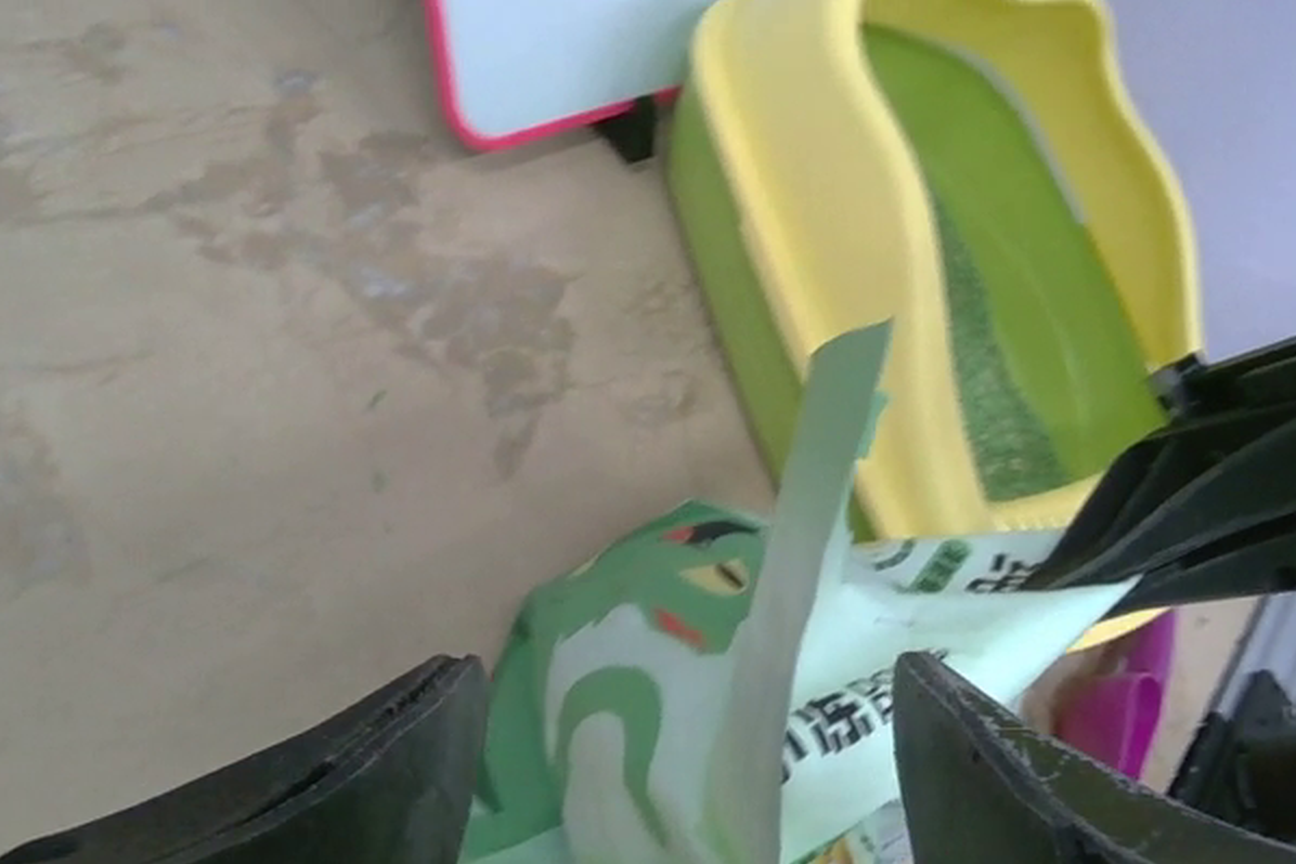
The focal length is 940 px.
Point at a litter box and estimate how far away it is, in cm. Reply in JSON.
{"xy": [876, 150], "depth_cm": 37.9}
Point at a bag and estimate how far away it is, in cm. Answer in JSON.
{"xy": [683, 839], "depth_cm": 22.2}
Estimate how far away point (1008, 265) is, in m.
0.62
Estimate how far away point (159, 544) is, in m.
0.31
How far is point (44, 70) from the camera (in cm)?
34.4
